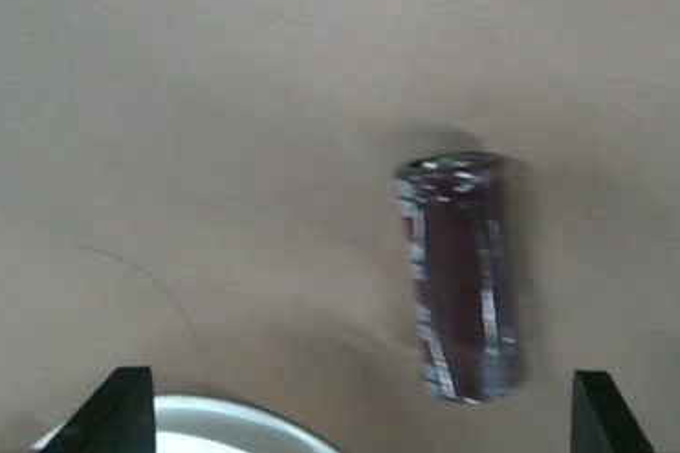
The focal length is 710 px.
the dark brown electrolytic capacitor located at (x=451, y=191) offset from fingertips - right by 21 mm; up by 48 mm; forward by 19 mm
